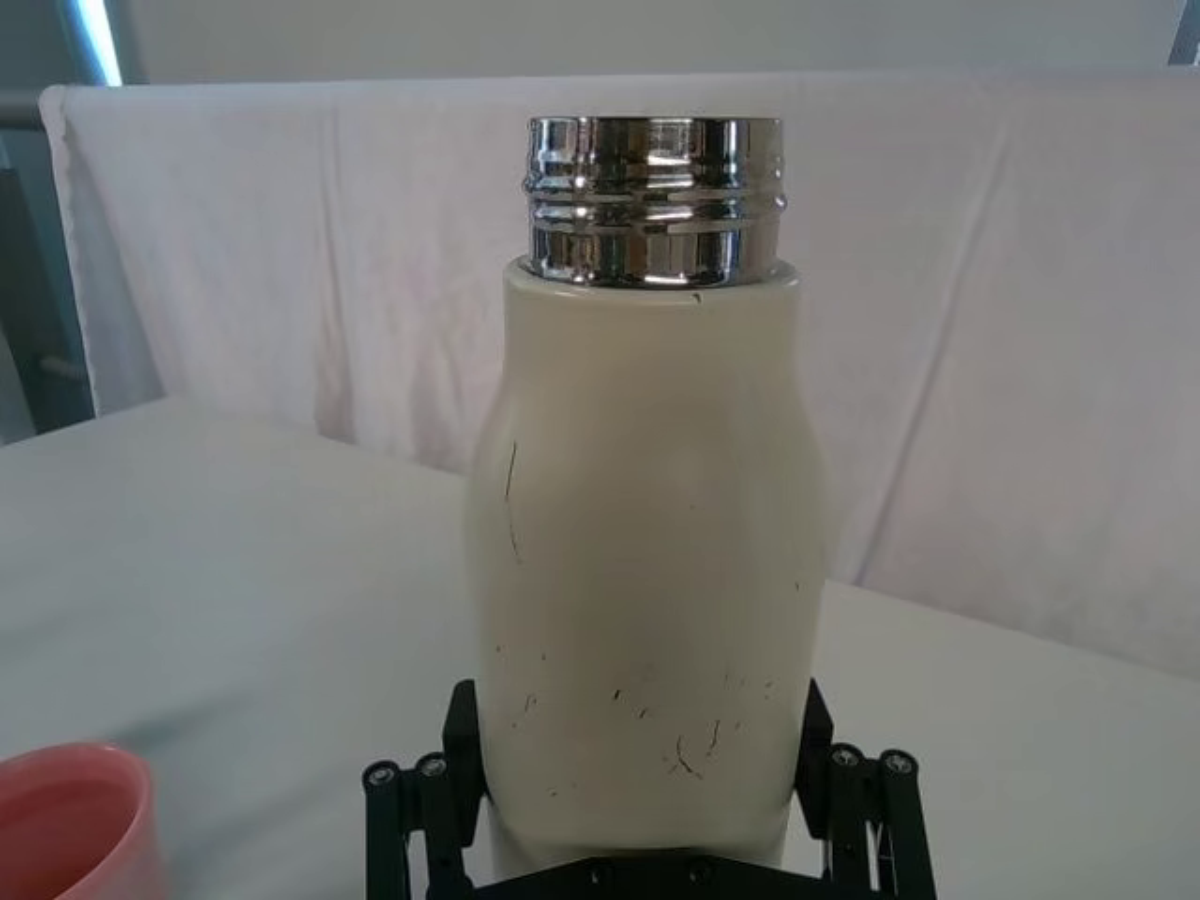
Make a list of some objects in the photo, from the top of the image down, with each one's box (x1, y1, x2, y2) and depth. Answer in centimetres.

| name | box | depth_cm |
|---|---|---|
| white cloth | [41, 71, 1200, 675] | 45.1 |
| pink cup | [0, 742, 167, 900] | 24.4 |

